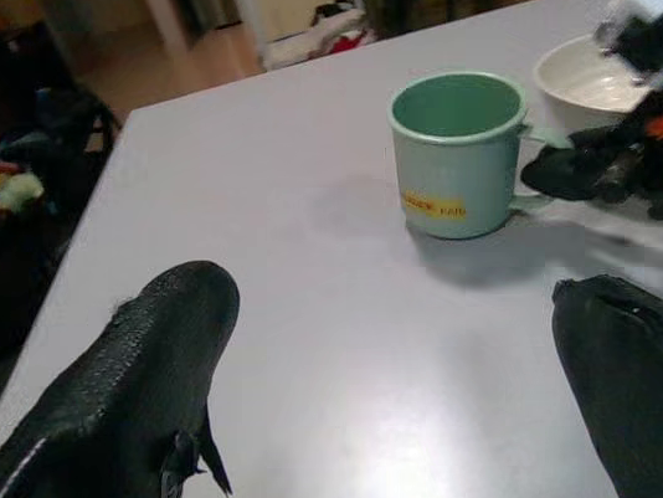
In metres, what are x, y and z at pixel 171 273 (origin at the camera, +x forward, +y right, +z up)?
(0.089, -0.028, -0.004)

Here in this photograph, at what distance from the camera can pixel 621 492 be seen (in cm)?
7.8

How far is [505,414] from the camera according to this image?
0.23 metres

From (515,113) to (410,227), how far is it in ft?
0.33

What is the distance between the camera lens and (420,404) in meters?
0.24

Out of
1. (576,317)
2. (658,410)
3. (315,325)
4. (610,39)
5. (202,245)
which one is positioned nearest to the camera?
(658,410)

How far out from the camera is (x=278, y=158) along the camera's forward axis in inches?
17.73

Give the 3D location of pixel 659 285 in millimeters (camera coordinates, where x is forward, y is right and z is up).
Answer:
(260, 174, -19)

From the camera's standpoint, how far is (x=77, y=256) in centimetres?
41.1

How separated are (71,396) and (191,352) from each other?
20 mm

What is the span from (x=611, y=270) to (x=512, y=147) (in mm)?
88

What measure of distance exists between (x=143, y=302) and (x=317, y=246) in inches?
10.68

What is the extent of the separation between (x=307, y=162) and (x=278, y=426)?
0.25 m

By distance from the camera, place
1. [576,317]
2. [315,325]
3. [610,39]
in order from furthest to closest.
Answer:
[315,325] → [610,39] → [576,317]

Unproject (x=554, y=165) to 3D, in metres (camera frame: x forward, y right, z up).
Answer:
(0.265, 0.119, 0.044)

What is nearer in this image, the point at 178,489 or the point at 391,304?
the point at 178,489

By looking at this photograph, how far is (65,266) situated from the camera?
0.41 meters

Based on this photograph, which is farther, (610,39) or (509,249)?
(509,249)

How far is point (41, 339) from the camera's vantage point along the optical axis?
34.5 cm

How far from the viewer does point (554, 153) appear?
0.885 feet

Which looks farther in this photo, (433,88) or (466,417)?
(433,88)

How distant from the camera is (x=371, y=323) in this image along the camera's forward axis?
11.32 inches
